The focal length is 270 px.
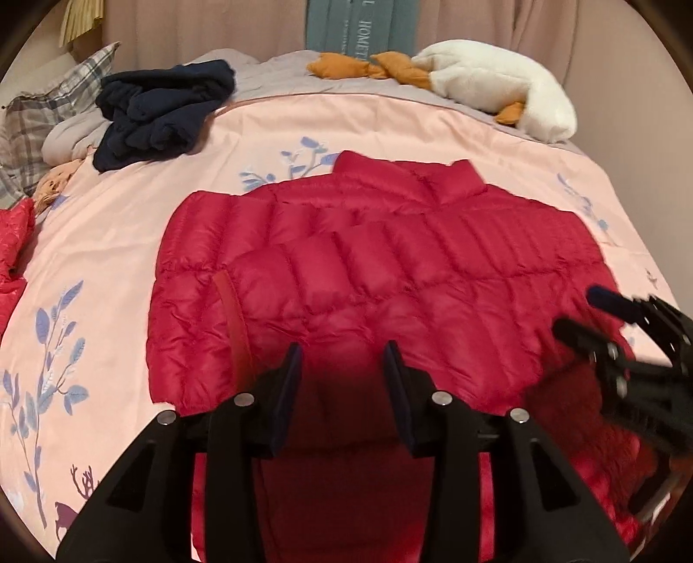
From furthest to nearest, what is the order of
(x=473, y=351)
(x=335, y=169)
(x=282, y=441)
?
(x=335, y=169)
(x=473, y=351)
(x=282, y=441)

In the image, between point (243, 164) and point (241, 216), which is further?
point (243, 164)

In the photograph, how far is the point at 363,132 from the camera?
0.44 m

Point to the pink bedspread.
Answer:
[108,242]

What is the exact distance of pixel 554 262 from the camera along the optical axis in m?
0.19

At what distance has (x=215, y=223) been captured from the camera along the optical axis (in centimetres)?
18.0

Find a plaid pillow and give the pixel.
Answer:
[43, 113]

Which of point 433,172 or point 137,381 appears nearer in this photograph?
point 137,381

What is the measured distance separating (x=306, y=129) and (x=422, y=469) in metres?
0.51

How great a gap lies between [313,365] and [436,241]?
117 millimetres

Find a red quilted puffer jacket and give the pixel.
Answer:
[368, 269]

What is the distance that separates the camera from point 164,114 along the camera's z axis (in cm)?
32.1

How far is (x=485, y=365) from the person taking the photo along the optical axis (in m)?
0.14

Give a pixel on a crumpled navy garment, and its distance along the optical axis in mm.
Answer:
(164, 113), 320 mm

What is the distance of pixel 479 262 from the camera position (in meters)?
0.17

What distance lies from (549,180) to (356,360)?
0.61m

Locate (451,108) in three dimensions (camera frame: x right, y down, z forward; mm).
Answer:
(217, -354, 426)

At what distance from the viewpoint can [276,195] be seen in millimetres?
227

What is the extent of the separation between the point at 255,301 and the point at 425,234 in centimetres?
12.1

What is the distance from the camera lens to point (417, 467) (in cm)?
10.8

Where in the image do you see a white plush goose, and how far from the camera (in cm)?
(497, 82), 43.7 cm

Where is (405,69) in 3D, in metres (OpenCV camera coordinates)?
(0.166, -0.590, 0.548)
